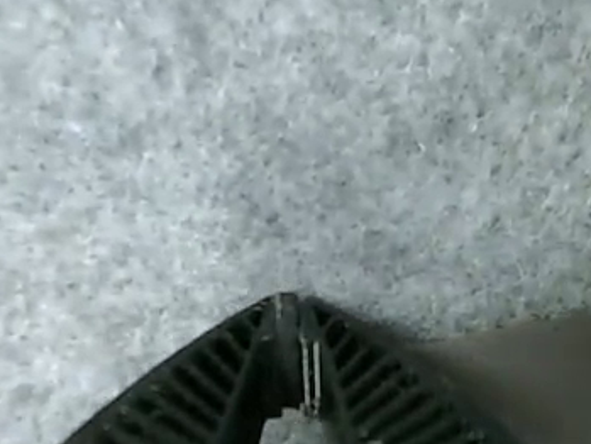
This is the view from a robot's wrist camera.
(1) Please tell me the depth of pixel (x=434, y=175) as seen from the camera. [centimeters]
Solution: That's 12.6 centimeters.
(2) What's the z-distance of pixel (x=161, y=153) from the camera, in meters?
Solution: 0.122 meters, roughly.
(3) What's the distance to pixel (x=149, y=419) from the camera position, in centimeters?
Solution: 9.7 centimeters, roughly.
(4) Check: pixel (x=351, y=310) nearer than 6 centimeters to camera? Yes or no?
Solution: no
